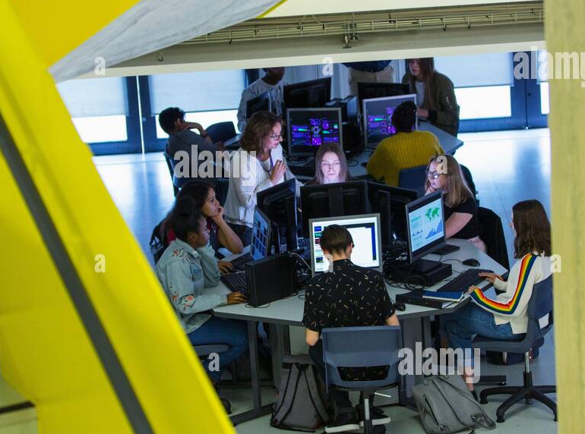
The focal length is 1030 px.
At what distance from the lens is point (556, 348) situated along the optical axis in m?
3.11

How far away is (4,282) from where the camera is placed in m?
2.62

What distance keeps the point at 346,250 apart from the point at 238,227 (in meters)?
2.13

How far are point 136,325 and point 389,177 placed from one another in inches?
266

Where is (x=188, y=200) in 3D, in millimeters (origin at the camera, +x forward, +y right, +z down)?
(6675, -672, -106)

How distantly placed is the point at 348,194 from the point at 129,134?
27.2 feet

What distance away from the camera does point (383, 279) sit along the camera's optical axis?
6.26m

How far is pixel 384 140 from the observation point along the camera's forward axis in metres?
8.79

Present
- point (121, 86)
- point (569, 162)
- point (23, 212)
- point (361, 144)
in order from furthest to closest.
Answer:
point (121, 86), point (361, 144), point (569, 162), point (23, 212)

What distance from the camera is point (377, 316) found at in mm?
6107

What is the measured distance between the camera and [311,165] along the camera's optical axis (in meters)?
9.61

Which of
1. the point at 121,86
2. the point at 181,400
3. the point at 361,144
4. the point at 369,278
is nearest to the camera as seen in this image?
the point at 181,400

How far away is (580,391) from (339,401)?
3.81m

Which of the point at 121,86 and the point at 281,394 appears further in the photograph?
the point at 121,86

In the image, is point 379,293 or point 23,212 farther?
point 379,293

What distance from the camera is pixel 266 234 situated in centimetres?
729

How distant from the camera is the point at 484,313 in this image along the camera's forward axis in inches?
266

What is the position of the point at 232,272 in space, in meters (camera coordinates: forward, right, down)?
(7.27, -0.42, 0.39)

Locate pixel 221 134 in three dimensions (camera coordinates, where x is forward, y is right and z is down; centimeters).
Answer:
(1109, -76, -89)

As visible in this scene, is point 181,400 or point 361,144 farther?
point 361,144

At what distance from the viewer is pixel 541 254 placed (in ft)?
21.4

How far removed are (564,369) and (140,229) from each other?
323 inches

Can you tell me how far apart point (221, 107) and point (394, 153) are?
6.76 m
